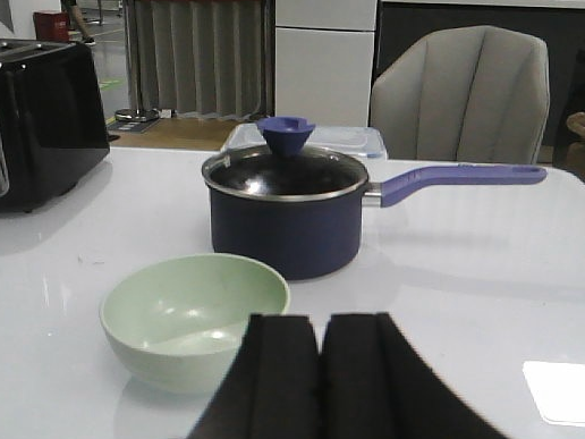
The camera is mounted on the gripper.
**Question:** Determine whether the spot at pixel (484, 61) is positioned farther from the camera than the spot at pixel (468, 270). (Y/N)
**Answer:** Y

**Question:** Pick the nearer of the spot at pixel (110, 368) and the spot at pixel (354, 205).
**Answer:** spot at pixel (110, 368)

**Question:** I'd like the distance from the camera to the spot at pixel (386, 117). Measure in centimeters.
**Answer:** 163.0

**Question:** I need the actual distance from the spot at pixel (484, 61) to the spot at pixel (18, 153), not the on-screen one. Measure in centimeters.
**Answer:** 132.4

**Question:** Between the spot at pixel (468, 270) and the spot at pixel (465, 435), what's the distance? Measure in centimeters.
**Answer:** 52.9

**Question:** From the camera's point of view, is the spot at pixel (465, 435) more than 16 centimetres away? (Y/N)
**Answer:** N

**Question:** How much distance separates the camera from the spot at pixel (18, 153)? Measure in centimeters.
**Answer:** 64.7

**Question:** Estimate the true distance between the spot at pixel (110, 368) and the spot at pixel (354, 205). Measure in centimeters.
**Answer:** 26.3

